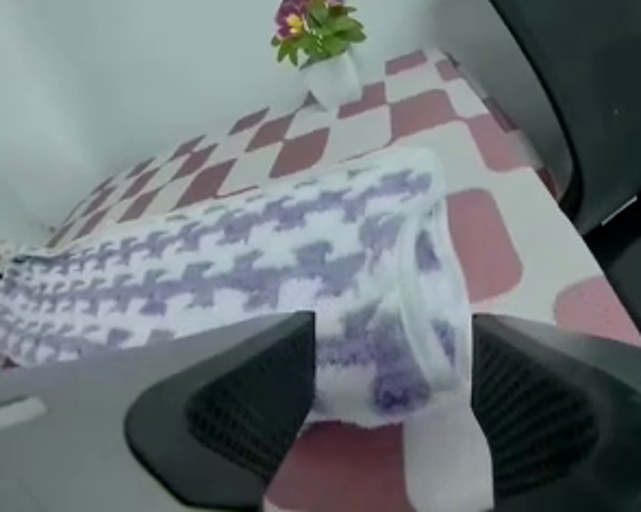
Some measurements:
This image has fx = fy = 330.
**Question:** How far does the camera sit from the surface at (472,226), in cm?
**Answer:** Roughly 18.0 centimetres.

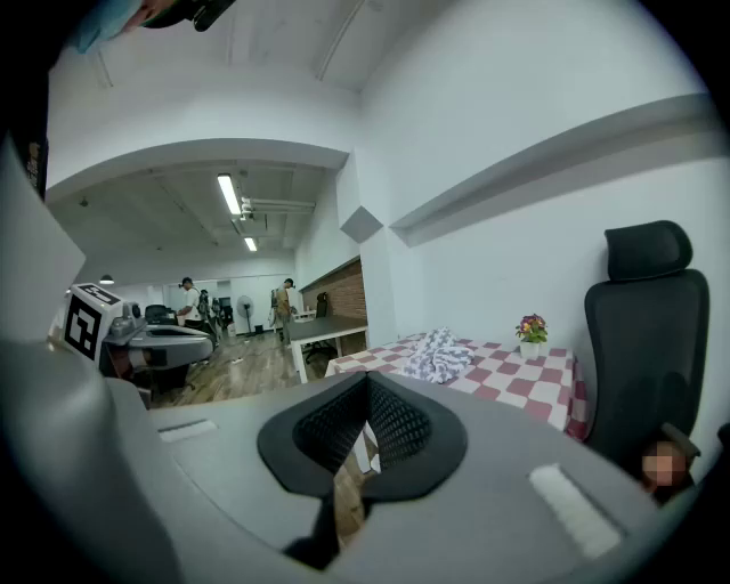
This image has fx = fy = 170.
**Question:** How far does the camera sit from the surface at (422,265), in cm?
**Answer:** Roughly 109.2 centimetres.

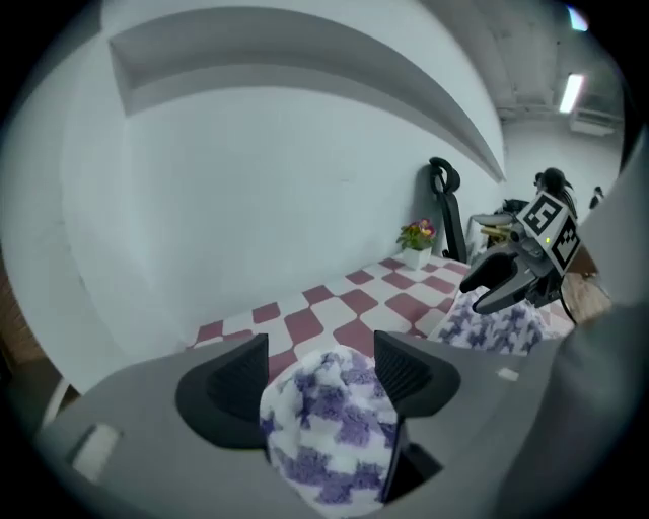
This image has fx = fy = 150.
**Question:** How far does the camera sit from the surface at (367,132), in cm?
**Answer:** Roughly 41.9 centimetres.

